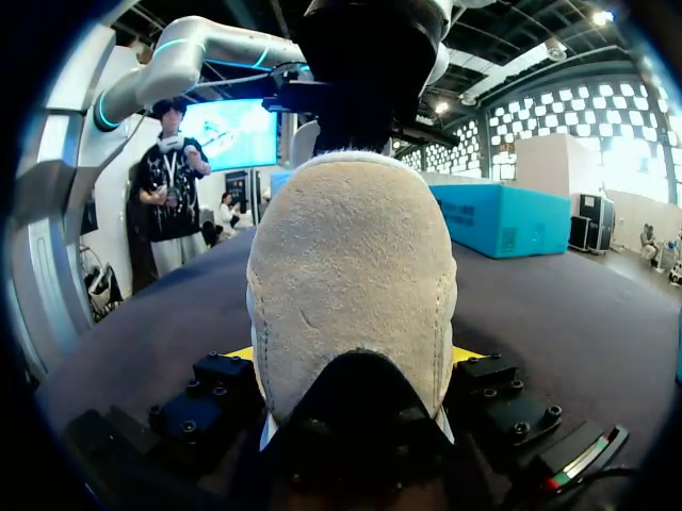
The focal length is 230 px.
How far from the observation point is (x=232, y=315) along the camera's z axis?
0.680 ft

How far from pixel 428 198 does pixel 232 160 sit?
1.929 meters

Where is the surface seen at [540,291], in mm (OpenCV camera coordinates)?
(252, 40, 227)

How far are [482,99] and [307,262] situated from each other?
721.1 cm

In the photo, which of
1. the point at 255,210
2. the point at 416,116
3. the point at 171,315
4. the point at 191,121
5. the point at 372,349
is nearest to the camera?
the point at 372,349

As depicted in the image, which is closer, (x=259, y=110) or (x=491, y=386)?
(x=491, y=386)

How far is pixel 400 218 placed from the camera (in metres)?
0.067

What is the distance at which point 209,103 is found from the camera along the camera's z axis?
123.3 centimetres

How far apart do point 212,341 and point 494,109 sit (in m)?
7.516

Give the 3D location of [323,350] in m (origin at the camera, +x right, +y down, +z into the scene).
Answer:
(-0.010, 0.026, 0.062)

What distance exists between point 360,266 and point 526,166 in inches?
253.53

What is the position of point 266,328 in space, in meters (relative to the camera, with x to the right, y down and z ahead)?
(-0.029, 0.022, 0.067)

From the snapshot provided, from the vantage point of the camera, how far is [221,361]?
0.081m

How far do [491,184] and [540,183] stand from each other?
5.788m

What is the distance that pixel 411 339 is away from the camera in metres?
0.064

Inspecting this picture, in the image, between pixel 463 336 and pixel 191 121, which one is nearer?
pixel 463 336

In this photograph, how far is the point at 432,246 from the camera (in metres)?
0.069

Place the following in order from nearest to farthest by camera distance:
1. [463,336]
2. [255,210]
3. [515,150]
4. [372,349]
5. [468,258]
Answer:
[372,349] → [463,336] → [468,258] → [255,210] → [515,150]

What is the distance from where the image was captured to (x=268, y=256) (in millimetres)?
69

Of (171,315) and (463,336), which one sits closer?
(463,336)

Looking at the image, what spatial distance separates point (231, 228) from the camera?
3.607 metres

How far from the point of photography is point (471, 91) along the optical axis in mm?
4152

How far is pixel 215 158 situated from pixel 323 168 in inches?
76.44
